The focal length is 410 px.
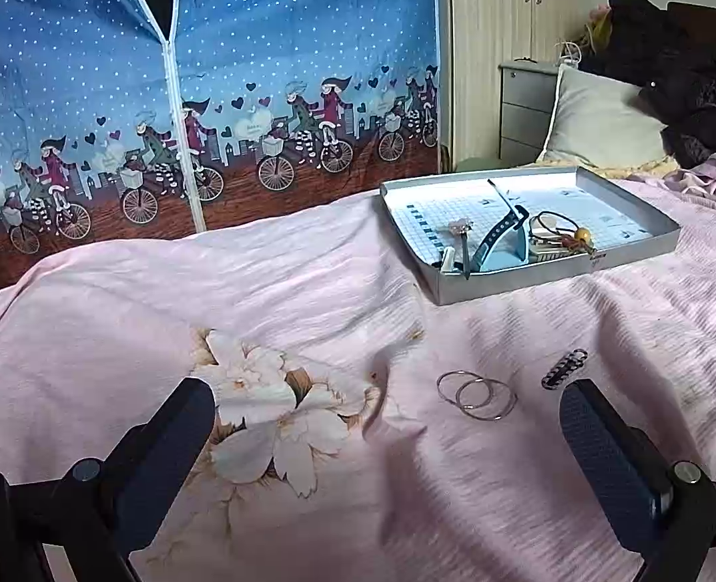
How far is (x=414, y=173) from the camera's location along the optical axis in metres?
1.273

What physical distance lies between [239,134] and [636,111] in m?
0.990

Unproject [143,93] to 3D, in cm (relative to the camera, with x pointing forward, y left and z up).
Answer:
(78.5, 51.3, 44.8)

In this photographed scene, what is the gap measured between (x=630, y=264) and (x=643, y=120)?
0.622 metres

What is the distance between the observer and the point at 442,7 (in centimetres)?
103.6

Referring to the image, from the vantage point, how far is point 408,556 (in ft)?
0.617

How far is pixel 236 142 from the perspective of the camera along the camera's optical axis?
0.942 m

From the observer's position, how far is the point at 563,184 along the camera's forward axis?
1.973 feet

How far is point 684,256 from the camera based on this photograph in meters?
0.403

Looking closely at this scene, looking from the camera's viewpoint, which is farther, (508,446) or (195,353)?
(195,353)

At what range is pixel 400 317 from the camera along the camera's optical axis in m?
0.361

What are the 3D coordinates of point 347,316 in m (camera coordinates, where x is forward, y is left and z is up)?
(0.369, 0.009, -0.023)

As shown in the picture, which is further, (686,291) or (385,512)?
(686,291)

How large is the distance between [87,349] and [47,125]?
0.767 meters

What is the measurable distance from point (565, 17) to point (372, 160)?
1023 millimetres

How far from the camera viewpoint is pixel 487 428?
26.6 centimetres

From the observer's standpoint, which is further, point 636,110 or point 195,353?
point 636,110

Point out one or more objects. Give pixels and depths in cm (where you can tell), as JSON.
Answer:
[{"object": "blue watch strap", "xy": [498, 241]}, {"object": "pink bedspread", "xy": [313, 514], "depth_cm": 21.7}]
